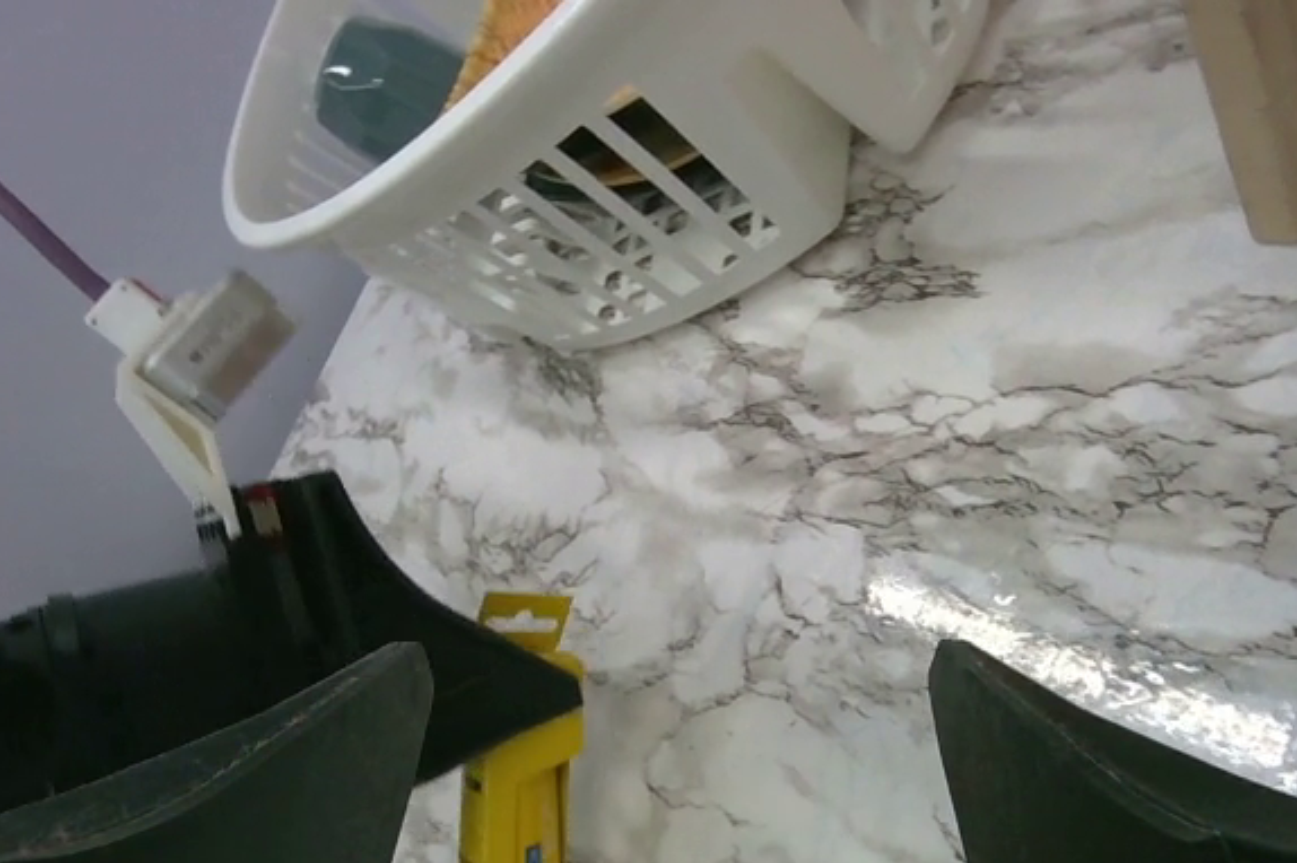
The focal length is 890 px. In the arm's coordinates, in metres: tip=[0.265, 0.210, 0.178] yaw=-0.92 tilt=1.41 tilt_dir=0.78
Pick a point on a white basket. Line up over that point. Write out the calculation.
White basket: pixel (762, 80)
Going straight down, the gripper lands at: (1028, 815)
Error right in the image ≈ -0.017 m
Error up in the image ≈ 0.245 m
Image right, in the arm's axes = (cos(yaw), sin(yaw)) = (cos(-0.92), sin(-0.92)) = (0.606, -0.796)
Image up, in the arm's axes = (-sin(yaw), cos(yaw)) = (0.796, 0.606)
Move = error right * image right + error up * image up = -0.017 * (0.606, -0.796) + 0.245 * (0.796, 0.606) = (0.185, 0.162) m
Goal = tip + move = (0.265, 0.210) + (0.185, 0.162) = (0.450, 0.372) m
Distance to move = sqrt(0.185^2 + 0.162^2) = 0.246 m
Lined up before the move (within 0.02 m)? 0.246 >= 0.02, so no
